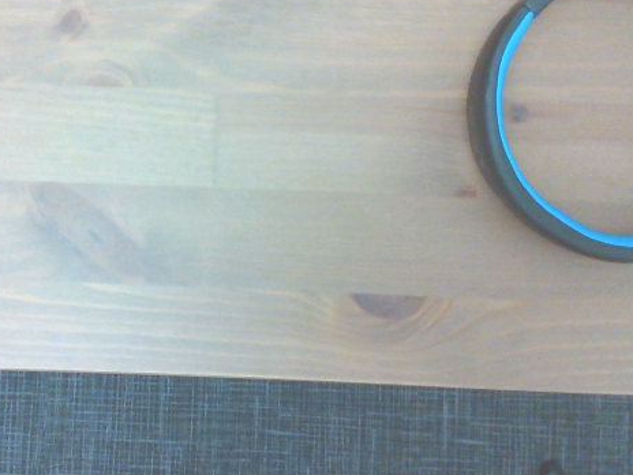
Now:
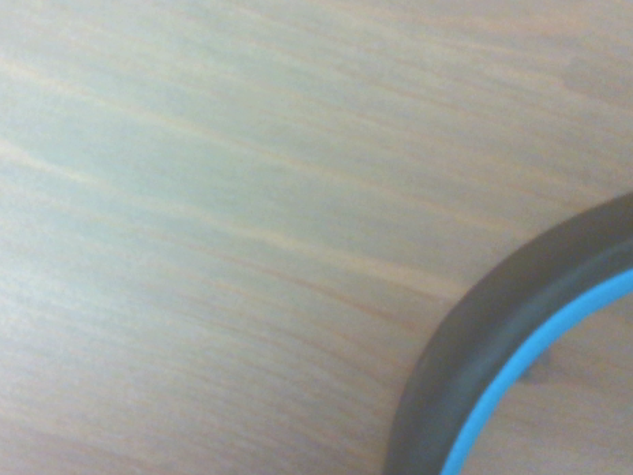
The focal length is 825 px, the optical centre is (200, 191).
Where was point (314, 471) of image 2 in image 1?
[439, 182]
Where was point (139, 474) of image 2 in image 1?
[369, 201]
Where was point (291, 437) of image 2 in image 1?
[426, 171]
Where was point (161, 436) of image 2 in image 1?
[374, 184]
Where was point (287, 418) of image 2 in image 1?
[422, 164]
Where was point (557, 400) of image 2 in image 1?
[533, 127]
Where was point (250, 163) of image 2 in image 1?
[378, 68]
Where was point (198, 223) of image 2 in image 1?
[364, 97]
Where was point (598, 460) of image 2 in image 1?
[558, 147]
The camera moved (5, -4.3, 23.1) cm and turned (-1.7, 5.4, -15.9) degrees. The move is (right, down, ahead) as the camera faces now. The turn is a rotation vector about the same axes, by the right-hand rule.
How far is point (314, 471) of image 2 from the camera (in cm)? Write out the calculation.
Same point in image 1: (439, 182)
Lens distortion: small
Without the rotation = (439, 182) rotated by (1.7, -5.4, 15.9) degrees = (354, 212)
Shift in y = 212 - 471 = -259 px
Pixels from centre = 212 - 191 = 21 px
Depth = (focal length × move down - pixels from centre × move ahead) / shift = (825 × (-4.3) - 21 × 23.1) / (-259) = (-3547.5 - 485.1) / (-259) = -4032.6 / (-259) = 15.6 cm
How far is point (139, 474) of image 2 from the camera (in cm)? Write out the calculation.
Same point in image 1: (369, 201)
Lens distortion: small
Without the rotation = (369, 201) rotated by (1.7, -5.4, 15.9) degrees = (284, 211)
Shift in y = 211 - 474 = -263 px
Pixels from centre = 211 - 191 = 20 px
Depth = (focal length × move down - pixels from centre × move ahead) / shift = (825 × (-4.3) - 20 × 23.1) / (-263) = (-3547.5 - 462) / (-263) = -4009.5 / (-263) = 15.2 cm
